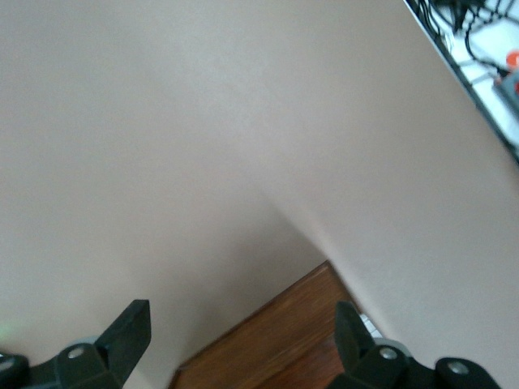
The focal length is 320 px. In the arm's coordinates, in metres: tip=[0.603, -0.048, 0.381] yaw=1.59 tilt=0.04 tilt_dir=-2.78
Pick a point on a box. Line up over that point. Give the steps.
Box: pixel (276, 348)
Where the gripper would land: (259, 222)
Offset right in the image ≈ 0.022 m
Offset up in the image ≈ -0.141 m
Image right, in the arm's axes = (cos(yaw), sin(yaw)) = (cos(1.59), sin(1.59)) = (-0.019, 1.000)
Image up, in the arm's axes = (-sin(yaw), cos(yaw)) = (-1.000, -0.019)
Move = offset right × image right + offset up × image up = 0.022 × (-0.019, 1.000) + (-0.141) × (-1.000, -0.019) = (0.141, 0.025) m
Target = tip + move = (0.603, -0.048) + (0.141, 0.025) = (0.744, -0.023) m
Length of the move = √(0.141² + 0.025²) = 0.143 m
Already lined up (within 0.02 m)? 0.143 ≥ 0.02, so no
